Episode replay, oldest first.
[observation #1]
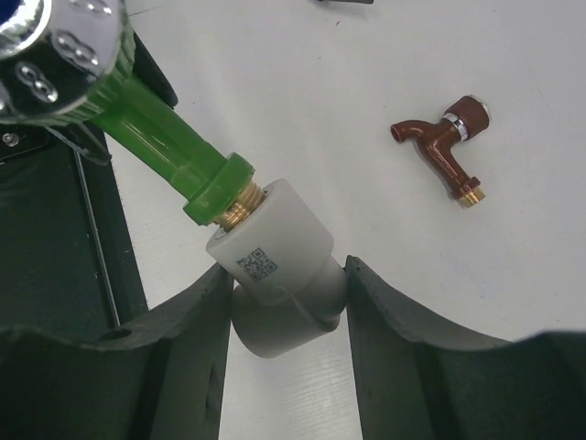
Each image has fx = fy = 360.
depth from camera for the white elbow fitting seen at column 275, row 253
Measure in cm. 11
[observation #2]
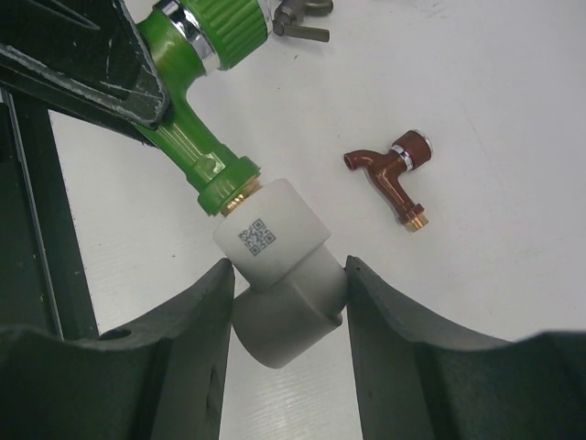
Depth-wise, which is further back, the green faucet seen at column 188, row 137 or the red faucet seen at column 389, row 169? red faucet
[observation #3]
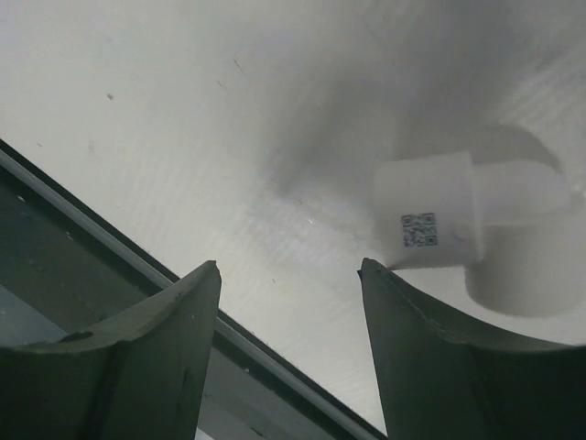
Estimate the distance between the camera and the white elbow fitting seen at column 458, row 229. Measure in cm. 14
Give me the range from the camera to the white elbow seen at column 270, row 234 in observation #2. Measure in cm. 12
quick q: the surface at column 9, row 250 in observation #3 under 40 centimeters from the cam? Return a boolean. true
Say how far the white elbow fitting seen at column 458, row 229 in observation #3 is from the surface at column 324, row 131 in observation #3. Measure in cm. 6
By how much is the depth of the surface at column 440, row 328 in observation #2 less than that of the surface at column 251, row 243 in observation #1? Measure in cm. 3
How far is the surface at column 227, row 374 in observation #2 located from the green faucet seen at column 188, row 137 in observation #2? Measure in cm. 26
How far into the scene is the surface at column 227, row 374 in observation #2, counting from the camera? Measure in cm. 32
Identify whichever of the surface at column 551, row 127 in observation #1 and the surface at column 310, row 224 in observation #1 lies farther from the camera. surface at column 551, row 127 in observation #1
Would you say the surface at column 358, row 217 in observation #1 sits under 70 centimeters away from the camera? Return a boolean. true
